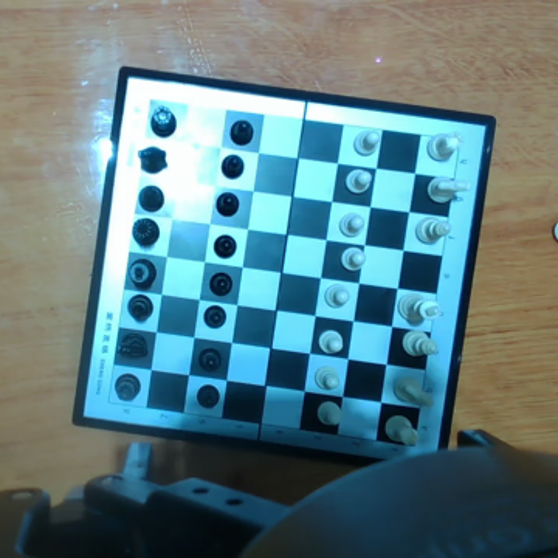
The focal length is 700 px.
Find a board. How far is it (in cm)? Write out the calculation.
Location: (247, 396)
Edge pixels: (97, 245), (468, 295)
Size in the image = √((468 − 97)² + (295 − 245)²) = 374 px
Actual size ≈ 21.9 cm
Distance = focal length × actual size / size in the image = 700 × 21.9 / 374 = 41.0 cm
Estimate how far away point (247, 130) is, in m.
0.402
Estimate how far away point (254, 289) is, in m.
0.410
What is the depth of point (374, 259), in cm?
41.0
